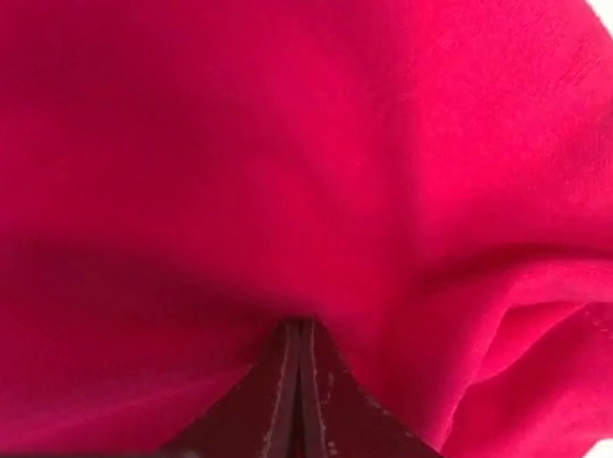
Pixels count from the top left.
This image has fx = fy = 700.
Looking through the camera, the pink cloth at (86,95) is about 14.0 cm away.
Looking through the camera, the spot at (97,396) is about 15.0 cm away.
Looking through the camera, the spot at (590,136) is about 14.8 cm away.
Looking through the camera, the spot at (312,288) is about 14.8 cm away.
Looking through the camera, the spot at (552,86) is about 14.4 cm away.
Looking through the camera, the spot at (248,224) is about 14.3 cm away.
